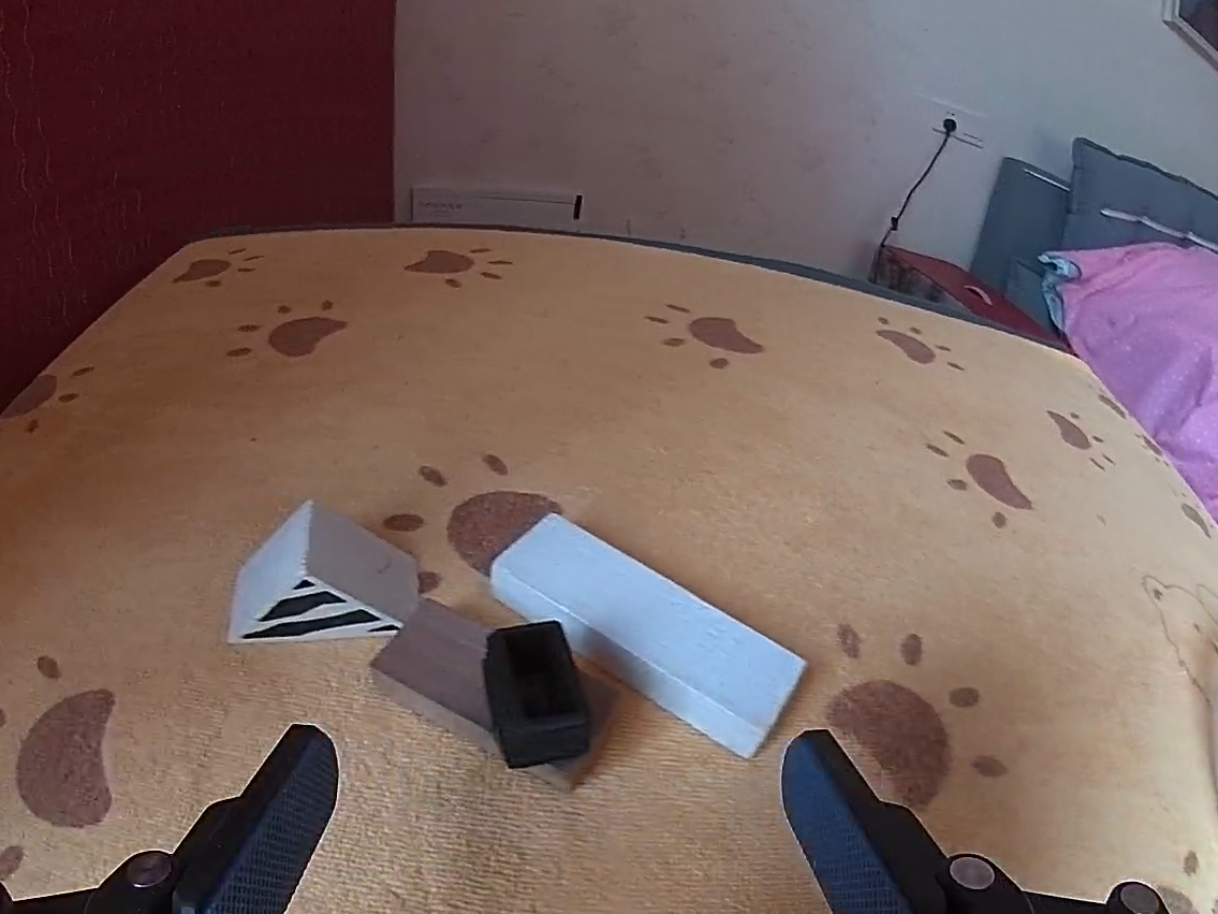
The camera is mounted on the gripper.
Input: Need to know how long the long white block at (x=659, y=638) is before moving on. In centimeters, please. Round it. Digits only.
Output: 9
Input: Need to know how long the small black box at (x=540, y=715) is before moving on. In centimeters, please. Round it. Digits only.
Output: 3
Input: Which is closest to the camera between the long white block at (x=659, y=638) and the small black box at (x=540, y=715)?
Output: small black box
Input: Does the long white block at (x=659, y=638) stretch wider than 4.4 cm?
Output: no
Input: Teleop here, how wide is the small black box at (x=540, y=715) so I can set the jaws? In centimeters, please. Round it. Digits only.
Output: 2
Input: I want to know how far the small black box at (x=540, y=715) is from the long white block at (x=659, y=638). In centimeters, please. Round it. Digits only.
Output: 5
